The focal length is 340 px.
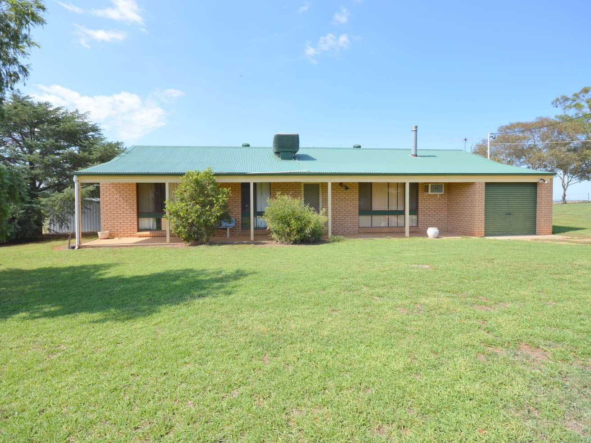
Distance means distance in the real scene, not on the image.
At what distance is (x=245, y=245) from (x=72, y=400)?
9.03 metres

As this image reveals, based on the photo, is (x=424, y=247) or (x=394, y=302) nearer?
(x=394, y=302)

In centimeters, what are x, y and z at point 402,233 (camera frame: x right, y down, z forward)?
(478, 53, 1507)

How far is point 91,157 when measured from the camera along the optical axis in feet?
56.5

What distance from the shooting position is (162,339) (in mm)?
3672

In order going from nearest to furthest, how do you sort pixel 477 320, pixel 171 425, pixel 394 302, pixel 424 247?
pixel 171 425 → pixel 477 320 → pixel 394 302 → pixel 424 247

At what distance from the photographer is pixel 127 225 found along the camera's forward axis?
47.8 ft

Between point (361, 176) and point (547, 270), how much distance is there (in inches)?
304

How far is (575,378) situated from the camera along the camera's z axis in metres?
2.67

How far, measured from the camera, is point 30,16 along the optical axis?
21.0 feet

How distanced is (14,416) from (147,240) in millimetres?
11623

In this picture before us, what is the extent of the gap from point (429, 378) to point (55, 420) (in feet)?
8.94

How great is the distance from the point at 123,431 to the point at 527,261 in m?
8.27

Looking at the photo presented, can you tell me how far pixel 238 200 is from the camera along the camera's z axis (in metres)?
14.8

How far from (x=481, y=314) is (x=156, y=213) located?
13337 millimetres

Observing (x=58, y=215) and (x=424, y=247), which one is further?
(x=58, y=215)

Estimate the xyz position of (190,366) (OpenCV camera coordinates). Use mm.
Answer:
(-926, 1284, 3096)

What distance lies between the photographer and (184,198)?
38.8 feet

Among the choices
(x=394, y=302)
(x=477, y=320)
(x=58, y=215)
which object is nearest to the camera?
(x=477, y=320)

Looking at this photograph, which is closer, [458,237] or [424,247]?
[424,247]

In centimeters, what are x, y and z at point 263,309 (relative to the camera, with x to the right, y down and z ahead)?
(-42, 118, 460)

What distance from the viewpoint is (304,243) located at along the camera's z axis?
12.0 m

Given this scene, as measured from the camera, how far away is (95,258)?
9.65 m
